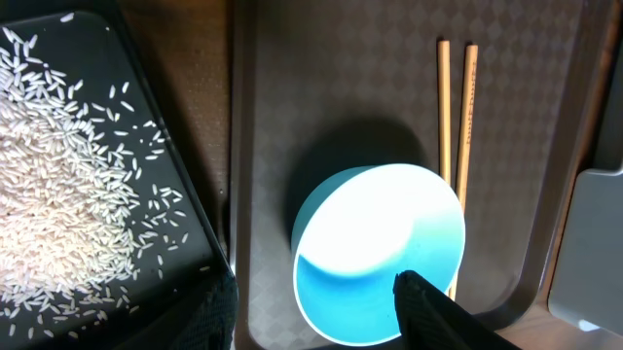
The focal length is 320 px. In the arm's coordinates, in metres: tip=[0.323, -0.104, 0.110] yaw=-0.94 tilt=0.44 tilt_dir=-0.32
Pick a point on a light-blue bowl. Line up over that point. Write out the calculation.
Light-blue bowl: at (380, 224)
Spot straight below the gripper: (247, 192)
Offset right in the picture: about 0.097 m
Offset up in the picture: about -0.032 m
Picture right, in the arm's axes = (cos(yaw), sin(yaw)) = (cos(-0.94), sin(-0.94)) = (0.590, -0.808)
Picture up, in the arm's axes = (-sin(yaw), cos(yaw)) = (0.808, 0.590)
Move = offset right * picture right + offset up * picture up = 0.097 * (0.590, -0.808) + (-0.032) * (0.808, 0.590) = (0.031, -0.097) m
Target = tip + move = (0.323, -0.104) + (0.031, -0.097) = (0.354, -0.201) m
Distance to move = sqrt(0.031^2 + (-0.097)^2) = 0.102 m
Lined up already (within 0.02 m)? 0.102 >= 0.02, so no
